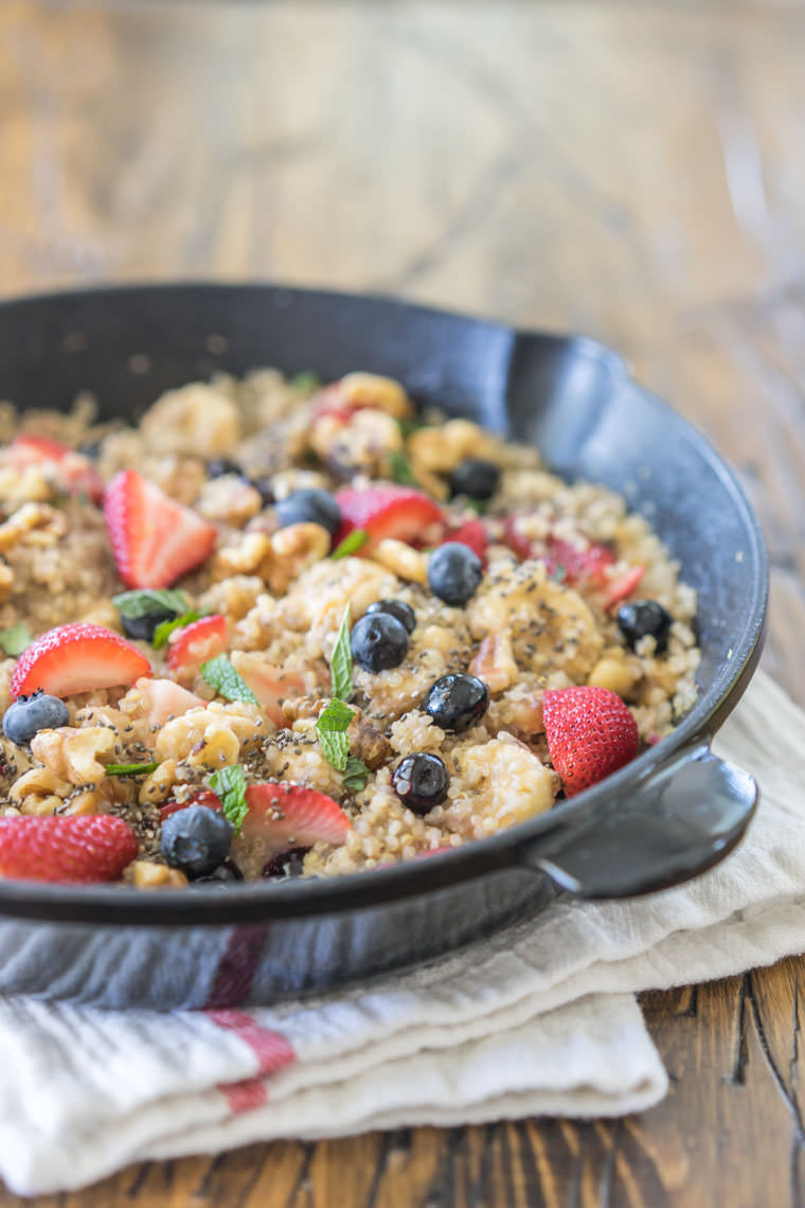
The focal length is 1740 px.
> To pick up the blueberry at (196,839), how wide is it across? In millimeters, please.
15 millimeters.
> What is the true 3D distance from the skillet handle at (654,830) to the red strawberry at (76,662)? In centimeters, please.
14.4 centimeters.
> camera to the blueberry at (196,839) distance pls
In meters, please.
0.357 meters.
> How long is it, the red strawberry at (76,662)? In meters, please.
0.030 meters.
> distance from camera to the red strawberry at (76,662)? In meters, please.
0.401 meters.
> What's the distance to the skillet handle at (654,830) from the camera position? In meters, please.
0.334 meters.
